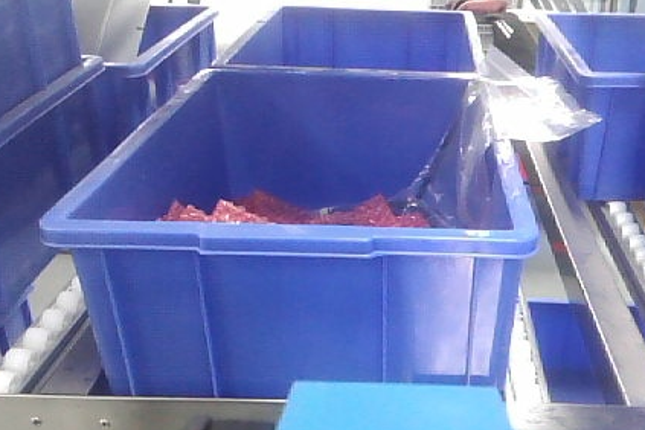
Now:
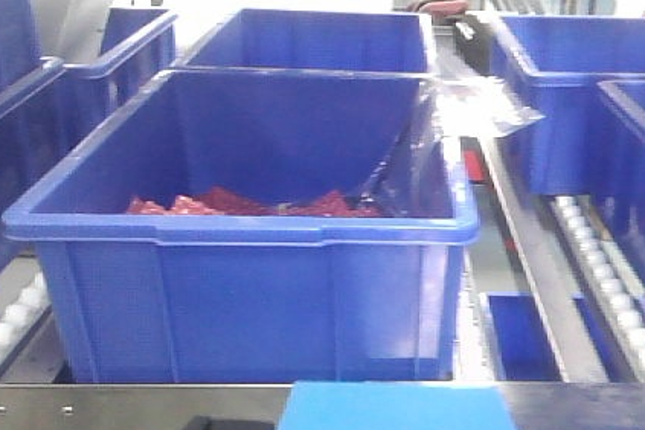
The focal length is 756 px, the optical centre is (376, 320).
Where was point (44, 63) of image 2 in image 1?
[84, 61]
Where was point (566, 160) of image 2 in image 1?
[619, 165]
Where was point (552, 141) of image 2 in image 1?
[603, 144]
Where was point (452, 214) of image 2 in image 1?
[509, 225]
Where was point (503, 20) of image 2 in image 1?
[551, 18]
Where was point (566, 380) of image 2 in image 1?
[629, 403]
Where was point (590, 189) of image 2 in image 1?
out of view
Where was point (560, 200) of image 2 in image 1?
[611, 206]
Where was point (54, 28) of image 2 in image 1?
[94, 26]
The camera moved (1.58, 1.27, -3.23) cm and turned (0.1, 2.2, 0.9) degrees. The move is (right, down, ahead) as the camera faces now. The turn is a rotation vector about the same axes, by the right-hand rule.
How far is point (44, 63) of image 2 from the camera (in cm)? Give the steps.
In image 1: (84, 61)
Lens distortion: small
With the camera's turn undone = (84, 61) rotated by (-0.1, -2.2, -0.9) degrees = (46, 63)
Shift in x = 46 - 44 = 2 px, too small to triangulate
Depth by eye ≈ 90.9 cm
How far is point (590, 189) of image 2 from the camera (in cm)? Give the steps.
In image 1: out of view, so can't triangulate
Depth by eye ≈ 102.9 cm
